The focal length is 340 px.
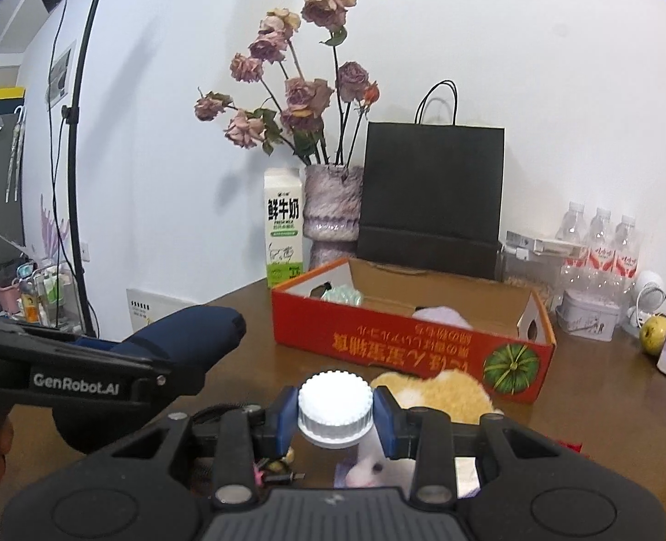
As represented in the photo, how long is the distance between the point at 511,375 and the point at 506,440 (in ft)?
0.896

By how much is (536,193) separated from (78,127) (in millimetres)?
1779

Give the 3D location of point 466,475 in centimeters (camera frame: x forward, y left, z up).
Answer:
(18.7, -9.2, -13.6)

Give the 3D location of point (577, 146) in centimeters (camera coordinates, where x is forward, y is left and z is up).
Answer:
(51.6, -47.8, 26.6)

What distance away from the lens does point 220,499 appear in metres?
0.049

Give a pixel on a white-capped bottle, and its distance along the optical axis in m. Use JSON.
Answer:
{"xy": [335, 408], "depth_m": 0.127}

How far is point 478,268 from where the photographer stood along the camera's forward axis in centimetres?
54.7

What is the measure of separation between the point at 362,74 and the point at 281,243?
346 mm

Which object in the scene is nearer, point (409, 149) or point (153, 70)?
point (409, 149)

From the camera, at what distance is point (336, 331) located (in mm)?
379

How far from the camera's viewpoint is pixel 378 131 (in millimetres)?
587

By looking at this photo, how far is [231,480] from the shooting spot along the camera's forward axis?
0.183 feet

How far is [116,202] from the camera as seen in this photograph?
1.106 m

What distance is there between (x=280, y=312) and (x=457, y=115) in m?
0.529

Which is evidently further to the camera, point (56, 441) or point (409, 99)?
point (409, 99)

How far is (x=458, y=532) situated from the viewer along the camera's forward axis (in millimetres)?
39

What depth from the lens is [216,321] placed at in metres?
0.202

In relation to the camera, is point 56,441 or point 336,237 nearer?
point 56,441
